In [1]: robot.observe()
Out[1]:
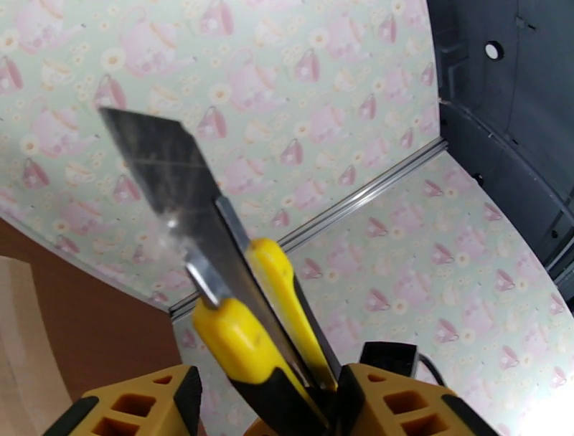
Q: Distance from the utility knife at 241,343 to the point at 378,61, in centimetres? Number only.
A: 64.4
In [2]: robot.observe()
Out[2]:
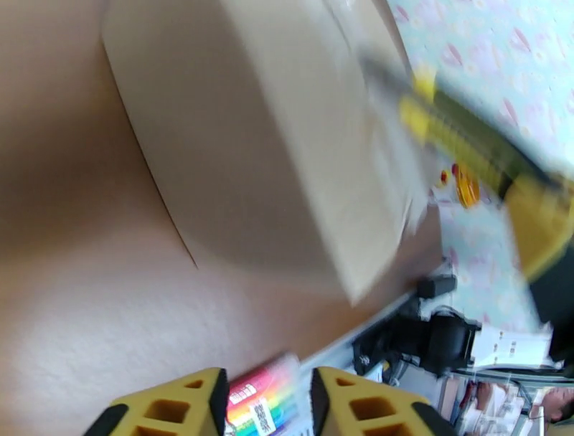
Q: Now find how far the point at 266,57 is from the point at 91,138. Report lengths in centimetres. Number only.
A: 16.7
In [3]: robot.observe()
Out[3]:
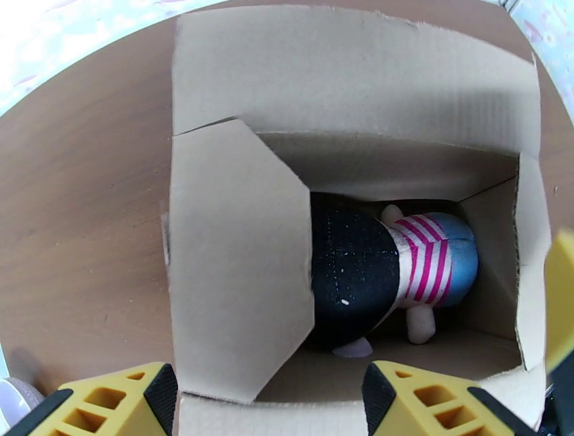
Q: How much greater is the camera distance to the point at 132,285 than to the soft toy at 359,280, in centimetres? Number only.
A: 10.4
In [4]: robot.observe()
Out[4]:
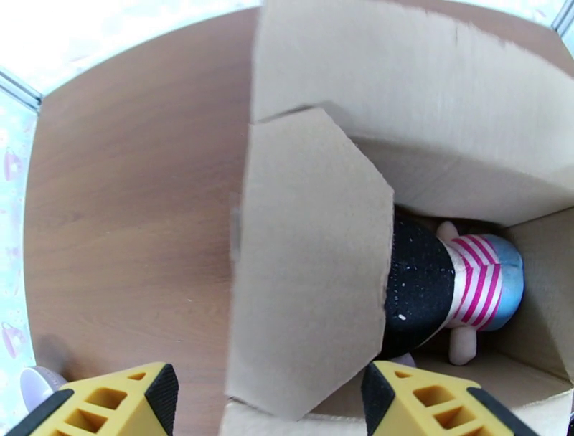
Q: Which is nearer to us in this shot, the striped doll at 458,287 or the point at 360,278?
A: point at 360,278
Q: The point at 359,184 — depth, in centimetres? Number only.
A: 12.3
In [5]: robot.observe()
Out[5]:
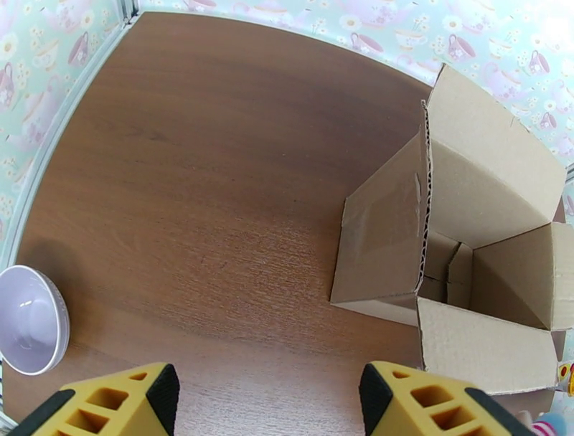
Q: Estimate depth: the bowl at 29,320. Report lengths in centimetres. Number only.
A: 24.8
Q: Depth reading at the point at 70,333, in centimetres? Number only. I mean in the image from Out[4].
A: 31.8
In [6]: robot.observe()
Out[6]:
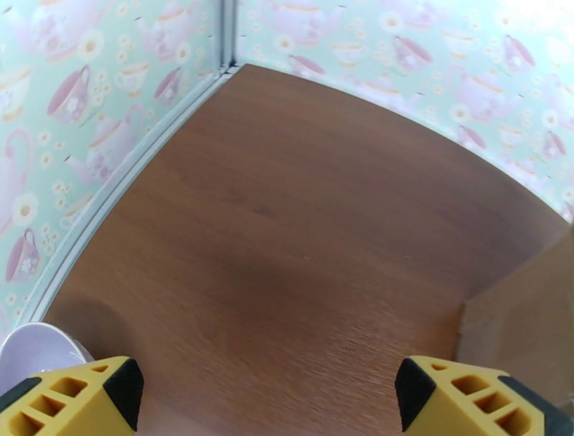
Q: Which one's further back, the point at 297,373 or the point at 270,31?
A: point at 270,31
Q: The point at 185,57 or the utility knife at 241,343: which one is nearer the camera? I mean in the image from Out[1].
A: utility knife at 241,343
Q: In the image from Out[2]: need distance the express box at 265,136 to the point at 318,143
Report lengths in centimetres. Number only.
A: 2.1
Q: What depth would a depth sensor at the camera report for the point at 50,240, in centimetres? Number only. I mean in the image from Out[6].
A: 28.4
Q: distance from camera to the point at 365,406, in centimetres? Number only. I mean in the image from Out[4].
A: 8.5
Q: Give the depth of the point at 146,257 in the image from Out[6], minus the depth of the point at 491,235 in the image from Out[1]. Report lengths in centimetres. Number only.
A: -35.7
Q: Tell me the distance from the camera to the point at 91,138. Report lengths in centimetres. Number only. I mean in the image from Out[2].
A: 19.5
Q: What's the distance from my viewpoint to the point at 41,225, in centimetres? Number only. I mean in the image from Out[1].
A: 46.4
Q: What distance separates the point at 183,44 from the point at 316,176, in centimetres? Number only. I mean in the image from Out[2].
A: 9.0
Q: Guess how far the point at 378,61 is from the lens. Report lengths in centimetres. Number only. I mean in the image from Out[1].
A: 53.3
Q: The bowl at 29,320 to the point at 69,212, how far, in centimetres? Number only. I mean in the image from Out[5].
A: 14.4
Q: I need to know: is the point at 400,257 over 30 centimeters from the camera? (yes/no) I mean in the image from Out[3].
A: No.
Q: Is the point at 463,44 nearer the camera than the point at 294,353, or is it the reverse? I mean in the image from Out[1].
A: point at 294,353
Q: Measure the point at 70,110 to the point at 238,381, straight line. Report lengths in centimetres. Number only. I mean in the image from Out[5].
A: 42.6
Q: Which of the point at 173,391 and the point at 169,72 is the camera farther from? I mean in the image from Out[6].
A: point at 169,72
